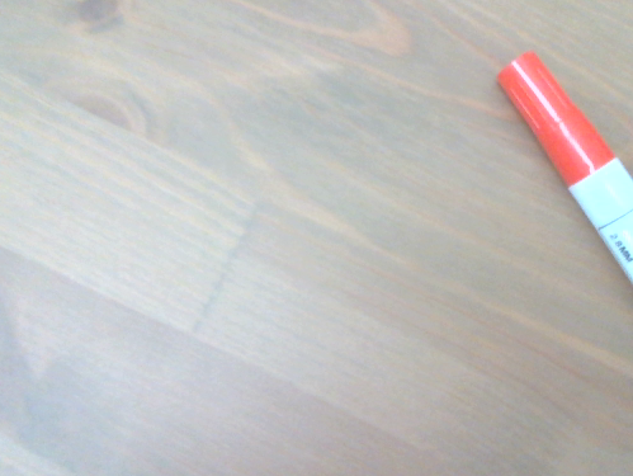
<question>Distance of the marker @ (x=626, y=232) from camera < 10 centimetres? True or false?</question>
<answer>False.</answer>
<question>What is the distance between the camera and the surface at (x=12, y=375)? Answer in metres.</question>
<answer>0.217 metres.</answer>
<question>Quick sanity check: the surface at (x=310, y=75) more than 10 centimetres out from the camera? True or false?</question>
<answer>True.</answer>
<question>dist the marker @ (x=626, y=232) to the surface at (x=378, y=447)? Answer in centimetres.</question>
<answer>9.3 centimetres.</answer>
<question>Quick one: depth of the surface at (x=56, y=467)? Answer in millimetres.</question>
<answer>215 millimetres.</answer>
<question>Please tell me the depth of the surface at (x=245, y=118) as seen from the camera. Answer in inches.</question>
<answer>9.0 inches.</answer>
